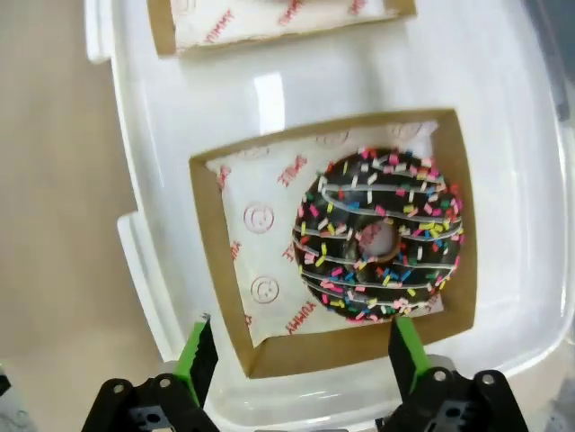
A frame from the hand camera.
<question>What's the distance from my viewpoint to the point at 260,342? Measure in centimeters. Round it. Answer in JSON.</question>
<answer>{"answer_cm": 20}</answer>
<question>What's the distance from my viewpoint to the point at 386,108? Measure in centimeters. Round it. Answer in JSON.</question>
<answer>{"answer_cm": 18}</answer>
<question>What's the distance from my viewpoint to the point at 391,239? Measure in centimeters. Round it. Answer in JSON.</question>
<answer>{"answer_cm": 17}</answer>
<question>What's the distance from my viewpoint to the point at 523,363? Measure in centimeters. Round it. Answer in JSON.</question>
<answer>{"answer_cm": 19}</answer>
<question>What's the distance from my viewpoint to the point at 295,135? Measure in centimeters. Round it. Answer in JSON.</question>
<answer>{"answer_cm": 16}</answer>
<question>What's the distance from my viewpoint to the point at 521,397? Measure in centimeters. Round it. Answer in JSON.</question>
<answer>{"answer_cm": 22}</answer>
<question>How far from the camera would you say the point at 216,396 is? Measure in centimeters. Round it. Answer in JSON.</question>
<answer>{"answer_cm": 21}</answer>
